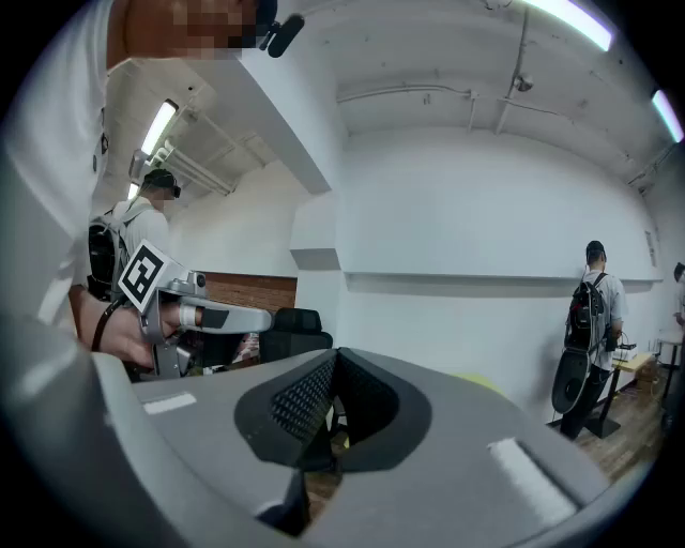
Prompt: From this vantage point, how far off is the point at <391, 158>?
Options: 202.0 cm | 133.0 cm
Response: 133.0 cm

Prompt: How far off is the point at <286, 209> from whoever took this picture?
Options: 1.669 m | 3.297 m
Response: 1.669 m

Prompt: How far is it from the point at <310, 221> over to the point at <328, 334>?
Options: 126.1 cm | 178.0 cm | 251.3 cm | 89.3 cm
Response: 89.3 cm

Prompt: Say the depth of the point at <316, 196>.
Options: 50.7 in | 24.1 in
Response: 50.7 in

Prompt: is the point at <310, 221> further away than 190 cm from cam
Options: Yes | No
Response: No

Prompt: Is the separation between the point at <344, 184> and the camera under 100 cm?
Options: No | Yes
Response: No

